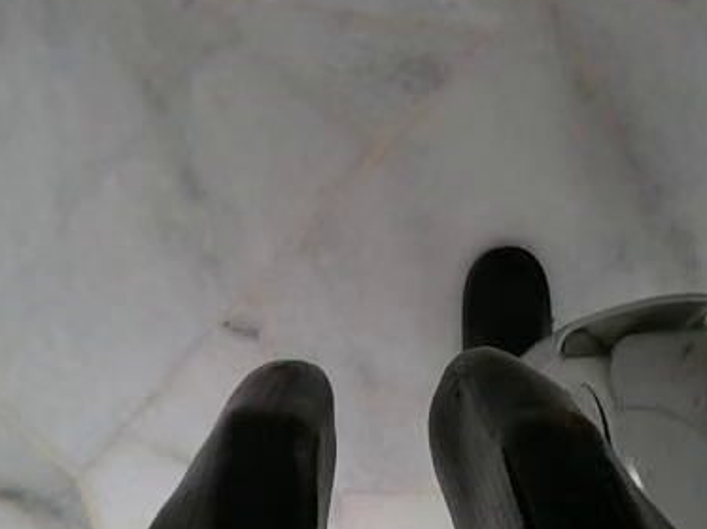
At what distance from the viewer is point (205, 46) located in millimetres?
648

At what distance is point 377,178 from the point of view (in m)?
0.638

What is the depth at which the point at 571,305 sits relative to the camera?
630 millimetres

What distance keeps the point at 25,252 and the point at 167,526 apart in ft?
2.147

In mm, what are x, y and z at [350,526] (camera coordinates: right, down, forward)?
(-3, 225, 639)

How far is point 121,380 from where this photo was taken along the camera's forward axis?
655 millimetres

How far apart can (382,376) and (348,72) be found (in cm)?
25.2

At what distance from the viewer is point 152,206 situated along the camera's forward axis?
0.653m

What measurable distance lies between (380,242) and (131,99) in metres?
0.244

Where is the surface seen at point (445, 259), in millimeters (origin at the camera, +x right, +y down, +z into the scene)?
(75, -3, 634)

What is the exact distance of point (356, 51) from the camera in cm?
63.8

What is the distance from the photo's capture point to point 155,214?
653 mm

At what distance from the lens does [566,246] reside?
0.630m

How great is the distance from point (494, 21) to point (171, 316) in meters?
0.361

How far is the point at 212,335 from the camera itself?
2.132ft

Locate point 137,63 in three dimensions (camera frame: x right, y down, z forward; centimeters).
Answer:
(-18.3, -16.9, 65.2)

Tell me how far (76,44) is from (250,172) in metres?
0.185

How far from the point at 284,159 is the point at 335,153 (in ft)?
0.141
